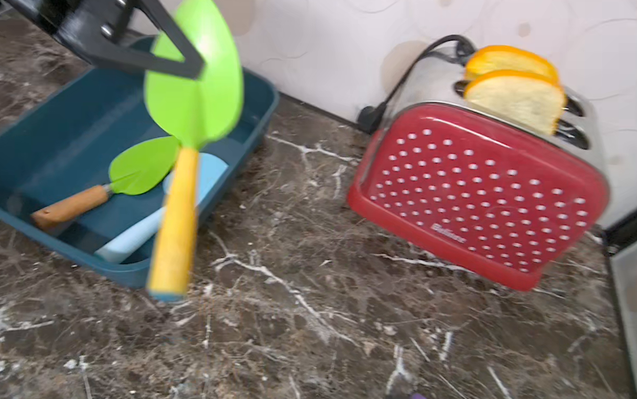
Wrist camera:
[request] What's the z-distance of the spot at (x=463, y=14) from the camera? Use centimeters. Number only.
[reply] 52.3
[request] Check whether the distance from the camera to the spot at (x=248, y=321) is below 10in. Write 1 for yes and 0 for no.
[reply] 0
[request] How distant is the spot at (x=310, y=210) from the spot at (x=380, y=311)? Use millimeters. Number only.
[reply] 162
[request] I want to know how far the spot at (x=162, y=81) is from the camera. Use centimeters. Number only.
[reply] 26.8
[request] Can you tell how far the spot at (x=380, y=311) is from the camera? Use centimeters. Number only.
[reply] 44.1
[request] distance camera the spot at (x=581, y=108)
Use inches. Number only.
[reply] 17.4
